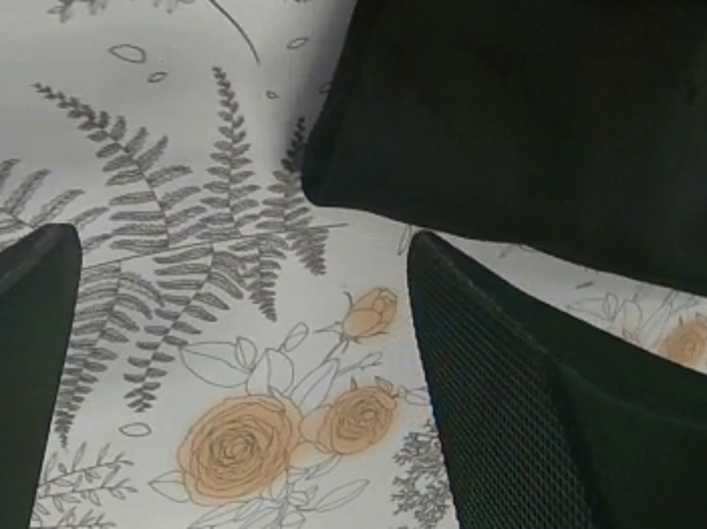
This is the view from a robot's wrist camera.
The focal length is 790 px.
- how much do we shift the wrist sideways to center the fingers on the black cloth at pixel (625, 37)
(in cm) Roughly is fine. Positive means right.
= 10
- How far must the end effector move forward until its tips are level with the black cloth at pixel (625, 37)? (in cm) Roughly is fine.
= 7
